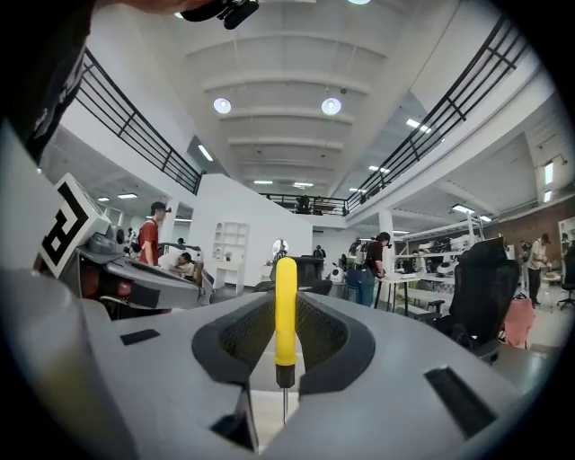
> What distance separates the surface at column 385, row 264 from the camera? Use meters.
2.66 metres
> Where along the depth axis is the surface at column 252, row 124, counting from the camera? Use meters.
4.35 metres
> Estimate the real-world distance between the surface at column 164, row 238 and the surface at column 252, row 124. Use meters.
4.86 metres
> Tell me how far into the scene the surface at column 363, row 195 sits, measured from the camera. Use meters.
4.26 metres
